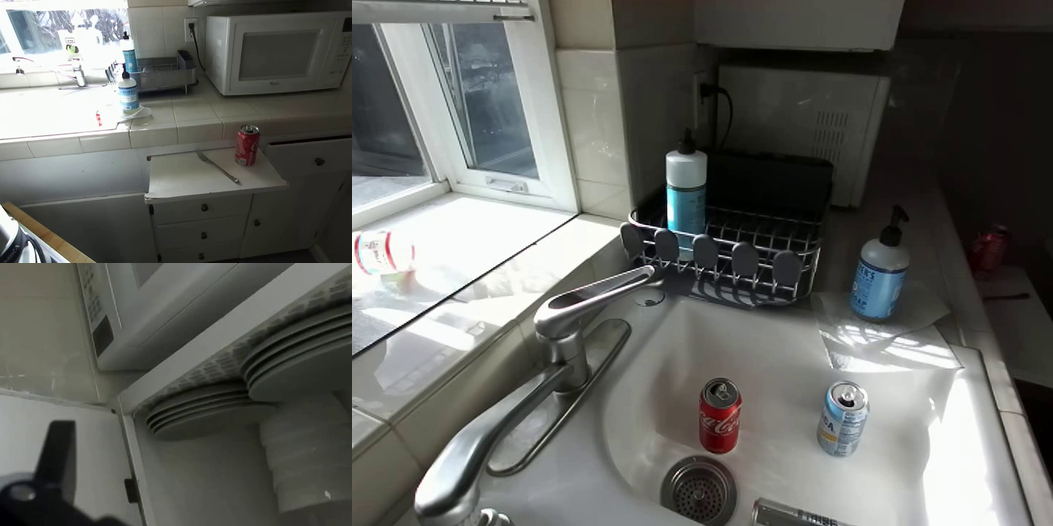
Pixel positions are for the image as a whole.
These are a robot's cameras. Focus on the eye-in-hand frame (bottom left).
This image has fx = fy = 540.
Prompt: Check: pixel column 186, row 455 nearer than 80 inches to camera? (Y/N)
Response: Y

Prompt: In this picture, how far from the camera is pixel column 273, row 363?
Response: About 25.4 inches.

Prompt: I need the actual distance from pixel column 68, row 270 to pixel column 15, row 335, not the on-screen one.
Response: Somewhere around 6.9 inches.

